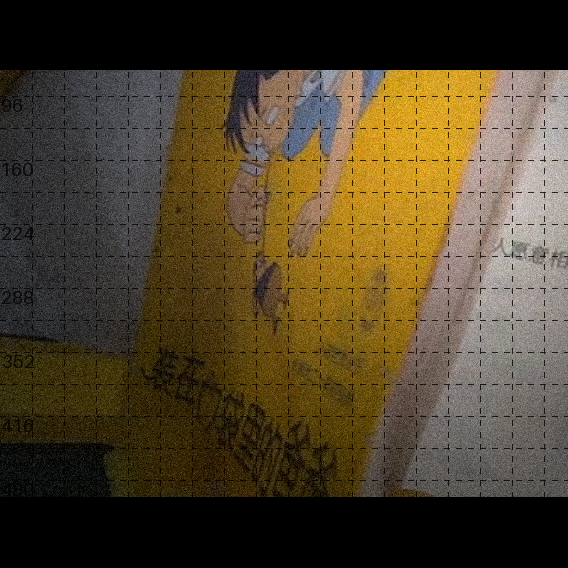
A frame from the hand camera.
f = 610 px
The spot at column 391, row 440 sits nine centimetres from the camera.
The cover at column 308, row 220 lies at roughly eleven centimetres from the camera.
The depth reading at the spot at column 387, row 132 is nine centimetres.
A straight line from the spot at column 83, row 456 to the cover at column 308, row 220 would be six centimetres long.
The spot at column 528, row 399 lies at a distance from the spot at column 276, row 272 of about seven centimetres.
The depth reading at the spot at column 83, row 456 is twelve centimetres.
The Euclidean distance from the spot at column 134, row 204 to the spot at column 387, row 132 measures fourteen centimetres.
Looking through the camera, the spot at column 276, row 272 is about twelve centimetres away.
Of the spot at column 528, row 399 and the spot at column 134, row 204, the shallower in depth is the spot at column 528, row 399.
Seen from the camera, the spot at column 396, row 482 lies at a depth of nine centimetres.
